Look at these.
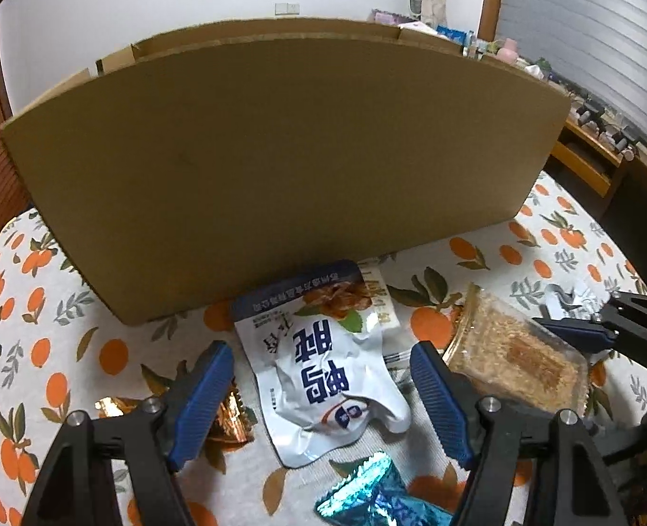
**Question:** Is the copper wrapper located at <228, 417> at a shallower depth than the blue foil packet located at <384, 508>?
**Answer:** nope

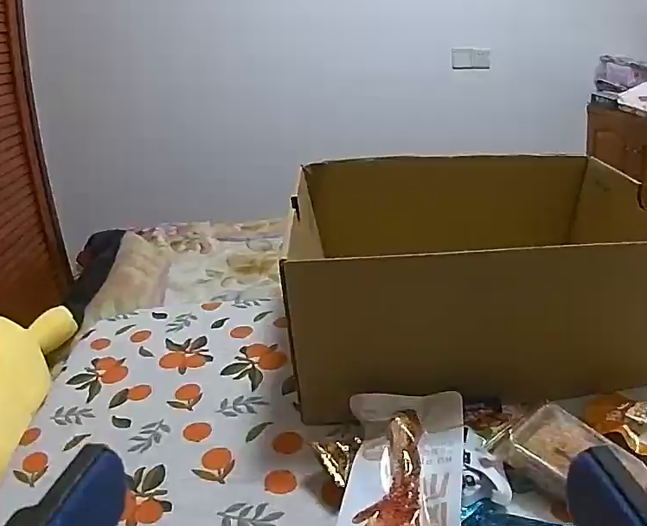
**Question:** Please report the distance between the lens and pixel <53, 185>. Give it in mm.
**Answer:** about 2155 millimeters

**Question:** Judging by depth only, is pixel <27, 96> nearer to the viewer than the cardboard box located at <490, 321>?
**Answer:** nope

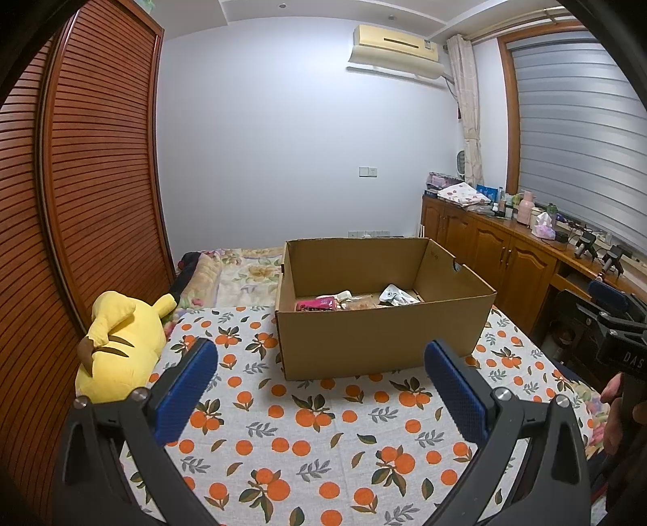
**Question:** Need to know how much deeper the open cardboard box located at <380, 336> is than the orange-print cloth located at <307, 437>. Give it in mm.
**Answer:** about 53 millimeters

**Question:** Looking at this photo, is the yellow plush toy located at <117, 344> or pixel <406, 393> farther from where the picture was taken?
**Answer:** the yellow plush toy located at <117, 344>

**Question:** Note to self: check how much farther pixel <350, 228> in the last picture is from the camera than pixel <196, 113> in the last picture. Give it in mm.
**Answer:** about 697 millimeters

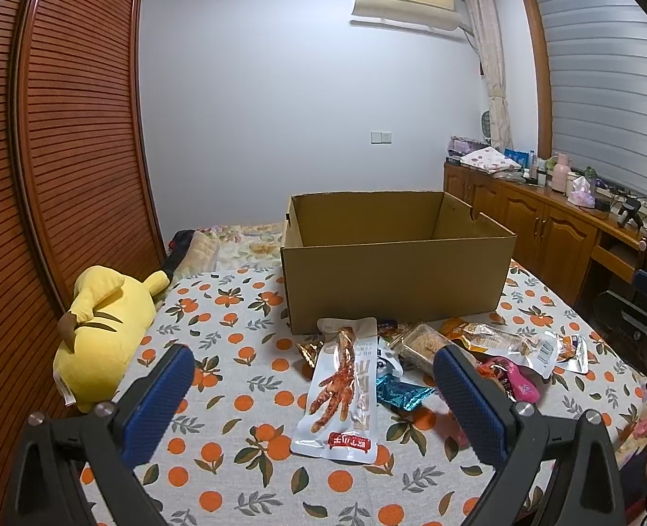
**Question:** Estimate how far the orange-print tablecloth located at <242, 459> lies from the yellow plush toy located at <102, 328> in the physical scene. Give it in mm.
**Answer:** about 437 millimeters

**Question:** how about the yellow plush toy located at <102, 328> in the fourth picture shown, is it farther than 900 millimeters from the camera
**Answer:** nope

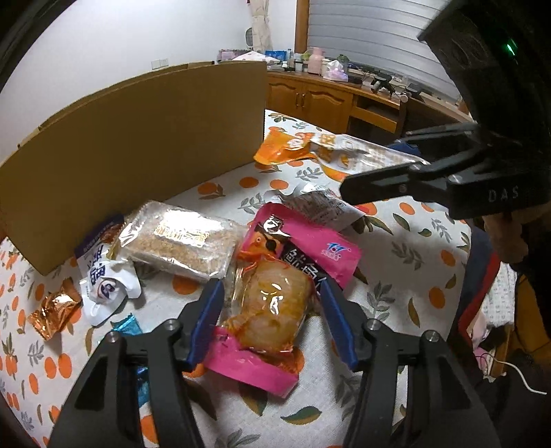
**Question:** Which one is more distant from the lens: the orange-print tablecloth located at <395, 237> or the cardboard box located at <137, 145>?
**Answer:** the orange-print tablecloth

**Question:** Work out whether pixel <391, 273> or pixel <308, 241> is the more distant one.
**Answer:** pixel <391, 273>

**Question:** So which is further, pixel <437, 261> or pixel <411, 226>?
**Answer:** pixel <411, 226>

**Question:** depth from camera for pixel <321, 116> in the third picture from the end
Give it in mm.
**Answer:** about 1811 millimeters

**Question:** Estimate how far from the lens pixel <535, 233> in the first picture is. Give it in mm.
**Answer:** about 209 millimeters

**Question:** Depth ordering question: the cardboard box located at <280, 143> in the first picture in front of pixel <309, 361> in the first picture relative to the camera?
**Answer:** yep

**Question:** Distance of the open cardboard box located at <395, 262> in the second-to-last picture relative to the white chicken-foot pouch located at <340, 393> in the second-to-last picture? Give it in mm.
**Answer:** about 154 millimeters

